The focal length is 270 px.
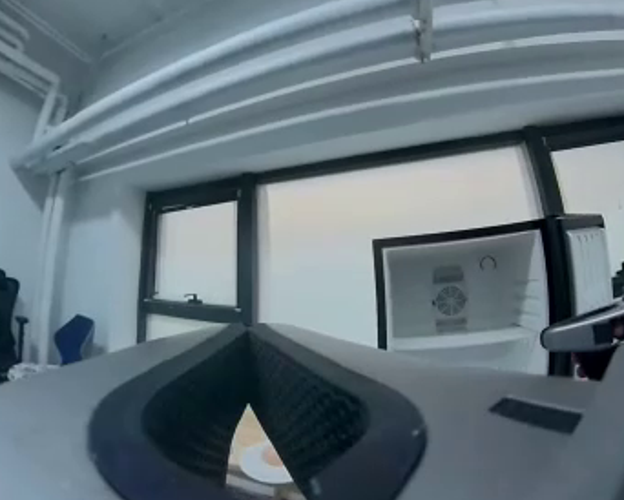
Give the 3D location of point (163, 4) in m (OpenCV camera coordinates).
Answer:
(-1.078, -1.911, 1.397)

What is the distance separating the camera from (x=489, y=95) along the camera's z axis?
1.114 metres

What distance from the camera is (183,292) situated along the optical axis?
5.861 ft

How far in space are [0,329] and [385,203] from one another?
2.758m

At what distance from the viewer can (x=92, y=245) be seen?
166.1 centimetres

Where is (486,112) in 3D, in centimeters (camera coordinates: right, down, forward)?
(83.8, -58.4, 113.0)

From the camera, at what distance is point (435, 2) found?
72.0cm

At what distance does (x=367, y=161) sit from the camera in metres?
1.519

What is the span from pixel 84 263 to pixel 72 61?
1.948 meters

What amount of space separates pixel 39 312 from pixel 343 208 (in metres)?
2.359

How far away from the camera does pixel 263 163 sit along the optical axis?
1531mm

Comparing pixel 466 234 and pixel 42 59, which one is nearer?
pixel 466 234

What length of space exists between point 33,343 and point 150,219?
4.682 feet

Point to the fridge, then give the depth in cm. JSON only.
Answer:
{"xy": [464, 292], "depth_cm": 80.0}

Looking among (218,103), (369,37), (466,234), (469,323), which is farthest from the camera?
(218,103)

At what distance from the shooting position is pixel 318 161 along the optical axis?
1576 millimetres

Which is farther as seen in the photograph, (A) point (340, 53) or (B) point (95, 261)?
(B) point (95, 261)

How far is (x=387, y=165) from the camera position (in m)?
1.524
